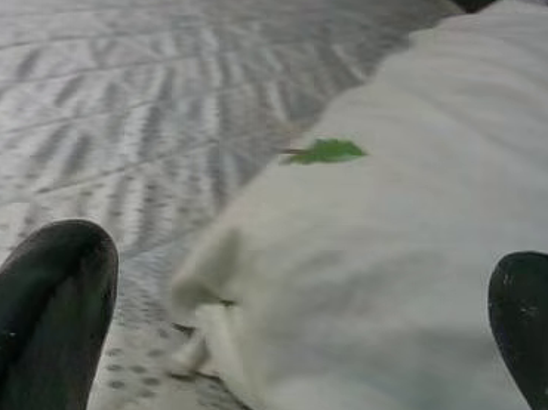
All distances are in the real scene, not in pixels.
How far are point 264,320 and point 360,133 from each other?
128 mm

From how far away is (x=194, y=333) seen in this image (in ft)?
1.162

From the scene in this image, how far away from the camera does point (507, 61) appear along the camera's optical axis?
1.376ft

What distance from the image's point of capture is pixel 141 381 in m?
0.324

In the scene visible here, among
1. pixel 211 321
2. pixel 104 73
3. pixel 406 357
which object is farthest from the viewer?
pixel 104 73

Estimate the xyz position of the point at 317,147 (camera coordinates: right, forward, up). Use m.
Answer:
(0.026, 0.361, 0.034)

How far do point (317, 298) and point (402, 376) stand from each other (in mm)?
54

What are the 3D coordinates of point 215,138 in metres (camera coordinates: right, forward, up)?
(-0.057, 0.584, 0.064)

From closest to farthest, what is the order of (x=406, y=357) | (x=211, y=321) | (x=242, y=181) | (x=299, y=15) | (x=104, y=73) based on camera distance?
(x=406, y=357) → (x=211, y=321) → (x=242, y=181) → (x=104, y=73) → (x=299, y=15)

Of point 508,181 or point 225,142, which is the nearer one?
point 508,181

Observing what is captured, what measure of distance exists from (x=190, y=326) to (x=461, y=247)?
17.0 cm

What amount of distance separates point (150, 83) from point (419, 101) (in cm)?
37.1

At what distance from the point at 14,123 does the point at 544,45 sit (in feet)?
1.459

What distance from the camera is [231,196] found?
0.501 metres

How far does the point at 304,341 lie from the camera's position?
29.6 centimetres

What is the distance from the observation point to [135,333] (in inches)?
13.89

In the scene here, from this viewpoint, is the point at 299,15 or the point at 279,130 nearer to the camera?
the point at 279,130

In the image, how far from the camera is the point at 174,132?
580 mm

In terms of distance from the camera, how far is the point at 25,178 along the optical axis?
1.538 ft

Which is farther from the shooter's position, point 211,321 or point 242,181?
point 242,181

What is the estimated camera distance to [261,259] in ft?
1.019

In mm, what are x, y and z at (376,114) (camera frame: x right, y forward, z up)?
(64, 379, 56)

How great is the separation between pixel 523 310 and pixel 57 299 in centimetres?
6.9
